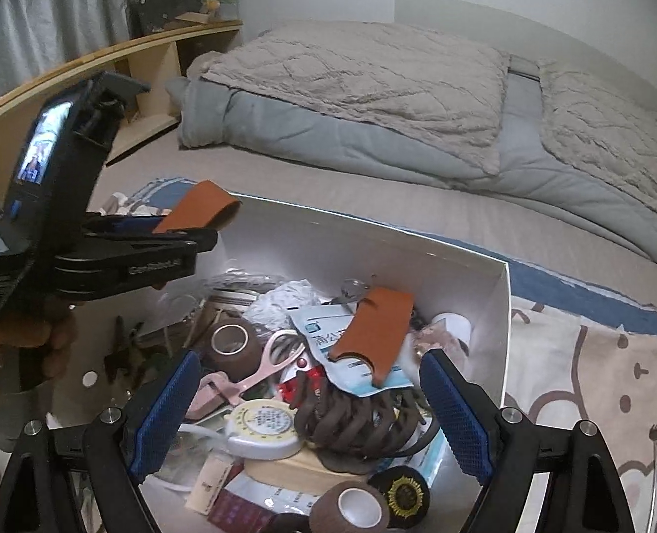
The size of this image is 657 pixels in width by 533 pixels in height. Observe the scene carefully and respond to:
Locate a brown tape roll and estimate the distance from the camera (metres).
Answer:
(230, 340), 0.218 metres

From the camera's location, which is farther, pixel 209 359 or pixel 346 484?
pixel 209 359

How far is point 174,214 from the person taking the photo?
222 mm

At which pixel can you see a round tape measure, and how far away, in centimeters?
[264,429], 16.7 centimeters

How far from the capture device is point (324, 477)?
0.154 m

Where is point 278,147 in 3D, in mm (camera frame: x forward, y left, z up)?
(593, 100, 245)

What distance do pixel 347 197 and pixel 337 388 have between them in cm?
37.9

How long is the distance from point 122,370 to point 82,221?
0.156 m

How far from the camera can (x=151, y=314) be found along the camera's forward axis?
9.99 inches

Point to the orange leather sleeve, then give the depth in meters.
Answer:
[200,206], 0.223 meters

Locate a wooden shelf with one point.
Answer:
(61, 77)

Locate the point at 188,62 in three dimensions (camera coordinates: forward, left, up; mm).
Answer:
(747, 436, 658)

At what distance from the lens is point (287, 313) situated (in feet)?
0.809

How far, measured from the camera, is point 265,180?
21.62 inches

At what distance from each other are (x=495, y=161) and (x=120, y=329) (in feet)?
2.036

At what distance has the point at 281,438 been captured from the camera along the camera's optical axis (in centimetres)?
16.2

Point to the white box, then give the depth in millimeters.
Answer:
(505, 285), 200 millimeters

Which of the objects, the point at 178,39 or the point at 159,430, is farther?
the point at 178,39

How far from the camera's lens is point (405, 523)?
0.142 m

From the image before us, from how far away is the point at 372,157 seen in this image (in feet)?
1.816

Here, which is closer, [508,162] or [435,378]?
[435,378]

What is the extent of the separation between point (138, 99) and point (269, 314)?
1013 millimetres
